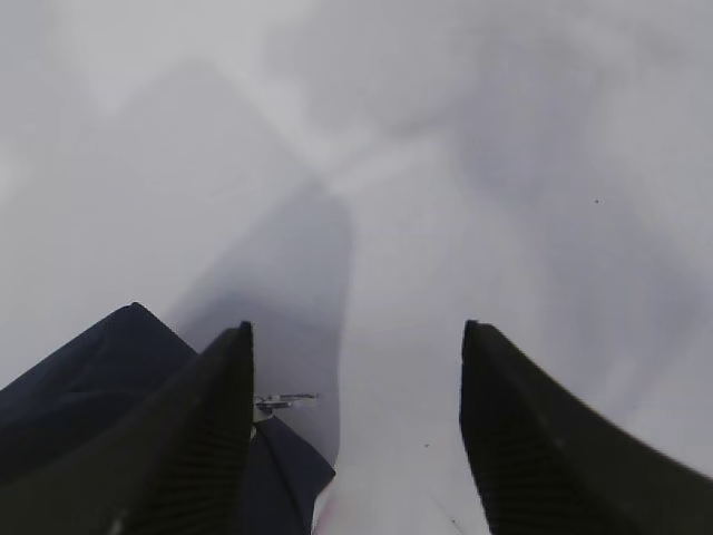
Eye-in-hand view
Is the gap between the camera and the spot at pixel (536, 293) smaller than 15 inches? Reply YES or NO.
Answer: YES.
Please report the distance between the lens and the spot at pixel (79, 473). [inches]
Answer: 2.7 inches.
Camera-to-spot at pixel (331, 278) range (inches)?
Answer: 11.8 inches.
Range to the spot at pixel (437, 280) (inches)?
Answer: 11.3 inches.
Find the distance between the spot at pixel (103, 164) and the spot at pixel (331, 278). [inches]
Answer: 6.5 inches.
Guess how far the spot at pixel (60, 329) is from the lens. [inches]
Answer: 13.2 inches.
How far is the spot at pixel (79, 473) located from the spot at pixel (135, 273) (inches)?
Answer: 10.9 inches.
